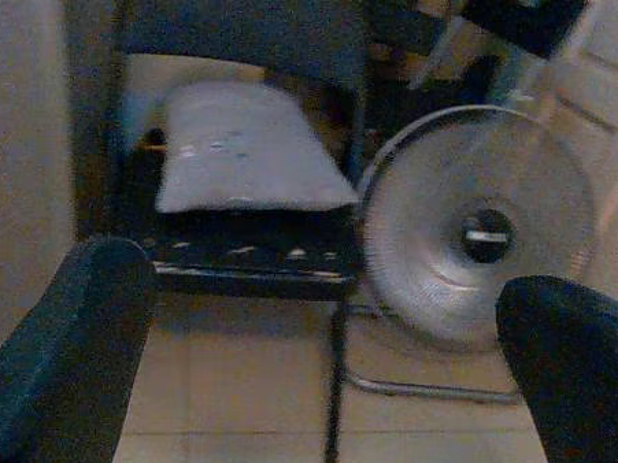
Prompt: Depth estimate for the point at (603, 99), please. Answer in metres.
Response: 1.168

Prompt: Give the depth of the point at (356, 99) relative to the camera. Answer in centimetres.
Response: 91.8

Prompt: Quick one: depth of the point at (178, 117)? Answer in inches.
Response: 34.3

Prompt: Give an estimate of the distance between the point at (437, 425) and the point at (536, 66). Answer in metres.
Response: 0.714

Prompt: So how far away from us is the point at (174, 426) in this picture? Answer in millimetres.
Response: 938

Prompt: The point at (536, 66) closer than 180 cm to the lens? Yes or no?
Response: yes

